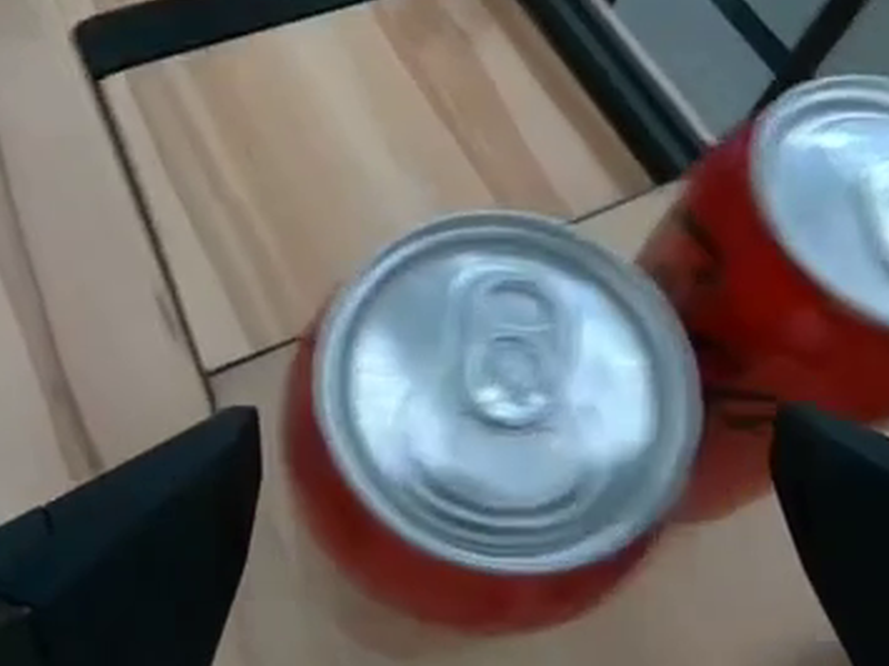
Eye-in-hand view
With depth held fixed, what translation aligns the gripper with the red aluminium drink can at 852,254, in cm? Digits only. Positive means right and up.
(5.6, 1.5)
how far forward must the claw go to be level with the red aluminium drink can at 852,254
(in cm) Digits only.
3.1
